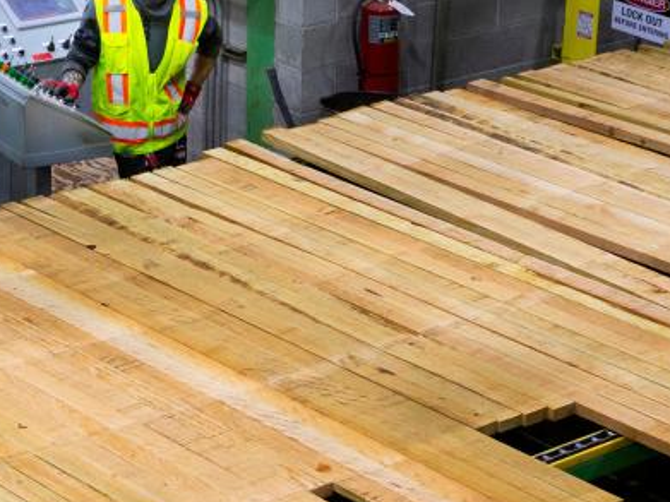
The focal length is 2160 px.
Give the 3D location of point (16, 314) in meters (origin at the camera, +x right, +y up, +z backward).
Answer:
(-0.99, -0.20, -6.68)

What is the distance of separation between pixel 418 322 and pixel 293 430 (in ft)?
2.93

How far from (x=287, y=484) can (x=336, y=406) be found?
53 cm

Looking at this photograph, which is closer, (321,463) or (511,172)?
(321,463)

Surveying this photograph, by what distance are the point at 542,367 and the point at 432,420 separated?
0.51 metres

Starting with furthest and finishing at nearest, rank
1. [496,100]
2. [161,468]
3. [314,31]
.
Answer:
[314,31] > [496,100] > [161,468]

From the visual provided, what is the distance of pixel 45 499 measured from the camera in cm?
553

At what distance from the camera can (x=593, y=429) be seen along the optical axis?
6424 millimetres

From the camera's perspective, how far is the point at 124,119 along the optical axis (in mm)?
9034

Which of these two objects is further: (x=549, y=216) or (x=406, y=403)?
(x=549, y=216)

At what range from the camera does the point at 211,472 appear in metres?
5.69

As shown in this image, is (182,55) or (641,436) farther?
(182,55)

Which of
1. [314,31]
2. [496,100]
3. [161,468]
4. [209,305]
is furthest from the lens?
[314,31]

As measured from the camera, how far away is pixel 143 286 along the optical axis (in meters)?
6.94

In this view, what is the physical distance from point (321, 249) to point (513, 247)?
2.14ft

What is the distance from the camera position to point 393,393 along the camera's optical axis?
6.23m

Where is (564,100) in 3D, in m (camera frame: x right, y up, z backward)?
(0.92, 0.61, -8.79)

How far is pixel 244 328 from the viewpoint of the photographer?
21.8 feet

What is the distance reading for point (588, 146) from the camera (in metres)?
8.31

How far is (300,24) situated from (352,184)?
2.96m

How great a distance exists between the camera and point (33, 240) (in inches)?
288

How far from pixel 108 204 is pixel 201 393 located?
1.64 meters

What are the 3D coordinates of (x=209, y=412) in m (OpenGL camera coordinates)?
(-0.35, -0.45, -6.06)
